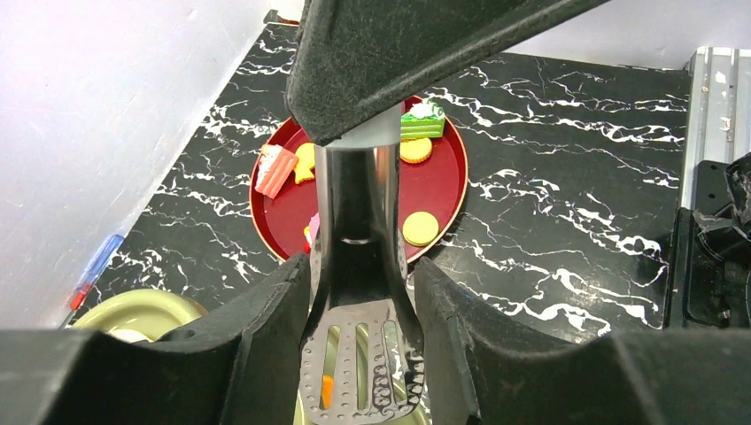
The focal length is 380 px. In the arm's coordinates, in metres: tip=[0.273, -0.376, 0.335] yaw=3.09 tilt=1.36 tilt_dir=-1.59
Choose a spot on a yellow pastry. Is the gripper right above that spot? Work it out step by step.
Yellow pastry: pixel (421, 229)
Going straight down, the gripper lands at: (362, 261)
Offset right in the image ≈ 0.016 m
Offset up in the image ≈ 0.154 m
Image right, in the arm's axes = (cos(yaw), sin(yaw)) = (cos(3.09), sin(3.09)) = (-0.999, 0.052)
Image up, in the arm's axes = (-sin(yaw), cos(yaw)) = (-0.052, -0.999)
Move = offset right · image right + offset up · image up = 0.016 · (-0.999, 0.052) + 0.154 · (-0.052, -0.999) = (-0.024, -0.153) m
Target = tip + move = (0.273, -0.376) + (-0.024, -0.153) = (0.249, -0.529) m
Length of the move = √((-0.024)² + (-0.153)²) = 0.155 m
Lined up (within 0.02 m)? 0.155 ≥ 0.02, so no
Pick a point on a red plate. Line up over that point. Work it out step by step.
Red plate: pixel (434, 179)
Going straight down, the gripper lands at: (362, 261)
Offset right in the image ≈ 0.038 m
Offset up in the image ≈ 0.230 m
Image right, in the arm's axes = (cos(yaw), sin(yaw)) = (cos(3.09), sin(3.09)) = (-0.999, 0.052)
Image up, in the arm's axes = (-sin(yaw), cos(yaw)) = (-0.052, -0.999)
Move = offset right · image right + offset up · image up = 0.038 · (-0.999, 0.052) + 0.230 · (-0.052, -0.999) = (-0.050, -0.228) m
Target = tip + move = (0.273, -0.376) + (-0.050, -0.228) = (0.223, -0.604) m
Length of the move = √((-0.050)² + (-0.228)²) = 0.233 m
Lined up before moving (within 0.02 m)? 0.233 ≥ 0.02, so no
